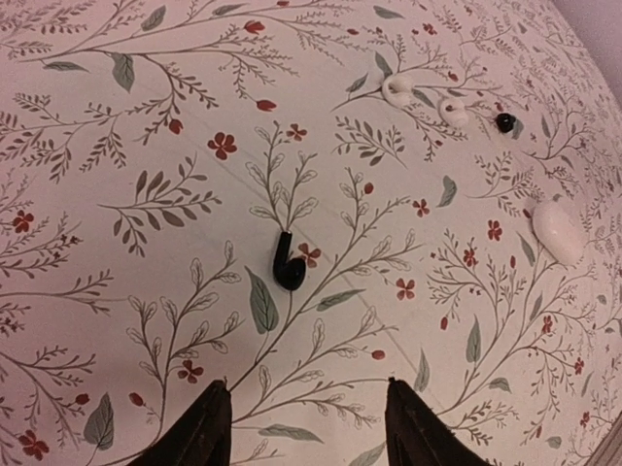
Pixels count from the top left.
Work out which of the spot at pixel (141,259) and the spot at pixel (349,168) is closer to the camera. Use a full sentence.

Comparing the spot at pixel (141,259) with the spot at pixel (349,168), the nearer to the camera is the spot at pixel (141,259).

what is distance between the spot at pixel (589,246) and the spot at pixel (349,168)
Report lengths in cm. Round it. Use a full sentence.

A string stretched from the spot at pixel (589,246) to the spot at pixel (349,168) would measure 28 cm.

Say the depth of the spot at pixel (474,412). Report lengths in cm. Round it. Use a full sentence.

Seen from the camera, the spot at pixel (474,412) lies at a depth of 18 cm.

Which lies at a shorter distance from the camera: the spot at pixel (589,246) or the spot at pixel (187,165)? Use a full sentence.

Checking the spot at pixel (589,246) against the spot at pixel (187,165), the one with less depth is the spot at pixel (187,165).

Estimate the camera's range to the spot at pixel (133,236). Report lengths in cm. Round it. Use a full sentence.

From where the picture was taken, the spot at pixel (133,236) is about 16 cm away.

